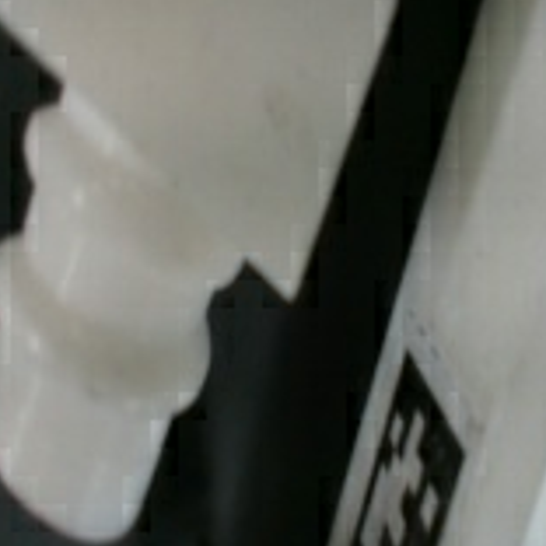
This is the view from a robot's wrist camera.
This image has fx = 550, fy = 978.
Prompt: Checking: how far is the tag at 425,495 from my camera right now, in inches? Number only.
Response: 2.6

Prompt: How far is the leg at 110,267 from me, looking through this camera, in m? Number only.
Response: 0.054

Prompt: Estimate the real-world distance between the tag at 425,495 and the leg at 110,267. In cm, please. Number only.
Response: 3.9

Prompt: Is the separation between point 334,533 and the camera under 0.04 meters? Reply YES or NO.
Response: NO

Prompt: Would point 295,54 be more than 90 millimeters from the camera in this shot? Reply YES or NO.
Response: NO

